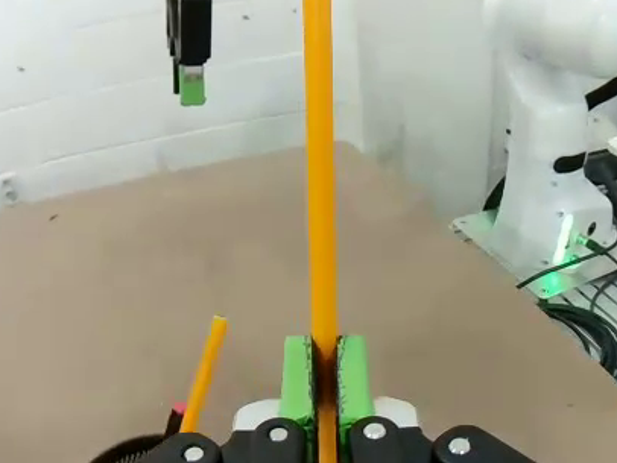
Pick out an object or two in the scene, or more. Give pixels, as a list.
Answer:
- pencil (319, 140)

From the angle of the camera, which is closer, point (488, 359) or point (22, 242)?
point (488, 359)

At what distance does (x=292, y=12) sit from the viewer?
1664mm

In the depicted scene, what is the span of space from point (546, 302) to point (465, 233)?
0.198m

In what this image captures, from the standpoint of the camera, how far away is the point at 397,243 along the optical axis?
584 millimetres

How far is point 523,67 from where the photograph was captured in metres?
0.665

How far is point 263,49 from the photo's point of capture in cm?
169.2

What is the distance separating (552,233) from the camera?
71.8cm

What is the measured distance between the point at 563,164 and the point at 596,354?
25.3 cm

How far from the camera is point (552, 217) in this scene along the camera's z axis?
71.2 cm

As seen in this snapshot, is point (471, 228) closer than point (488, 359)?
No

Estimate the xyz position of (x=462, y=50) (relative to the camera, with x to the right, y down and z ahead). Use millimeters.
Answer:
(553, -646, 1852)

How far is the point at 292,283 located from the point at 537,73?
0.424 meters

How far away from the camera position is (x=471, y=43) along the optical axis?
1845mm

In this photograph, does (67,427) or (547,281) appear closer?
(67,427)

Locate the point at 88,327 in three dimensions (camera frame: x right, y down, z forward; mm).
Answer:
(-208, 91, 490)

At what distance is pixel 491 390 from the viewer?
0.391 meters

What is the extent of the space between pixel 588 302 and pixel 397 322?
0.371 metres
